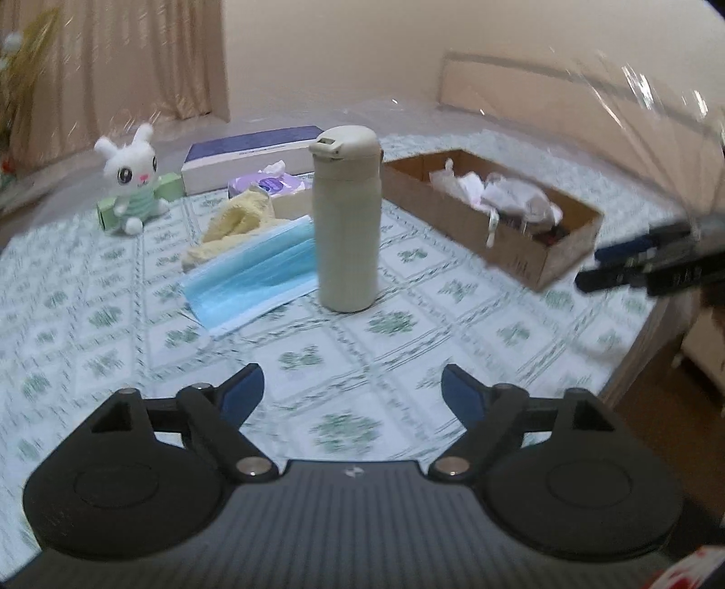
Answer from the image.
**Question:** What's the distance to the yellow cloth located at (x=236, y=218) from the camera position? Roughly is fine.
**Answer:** 42 cm from the camera.

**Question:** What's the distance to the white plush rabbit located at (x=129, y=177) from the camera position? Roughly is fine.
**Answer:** 46 cm from the camera.

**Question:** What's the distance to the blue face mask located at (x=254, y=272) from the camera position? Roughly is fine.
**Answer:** 37 cm from the camera.

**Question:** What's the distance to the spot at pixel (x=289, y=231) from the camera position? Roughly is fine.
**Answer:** 39 cm from the camera.

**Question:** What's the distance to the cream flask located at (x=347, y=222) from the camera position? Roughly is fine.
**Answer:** 30 cm from the camera.

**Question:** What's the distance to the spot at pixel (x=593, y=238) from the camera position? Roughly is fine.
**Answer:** 43 cm from the camera.

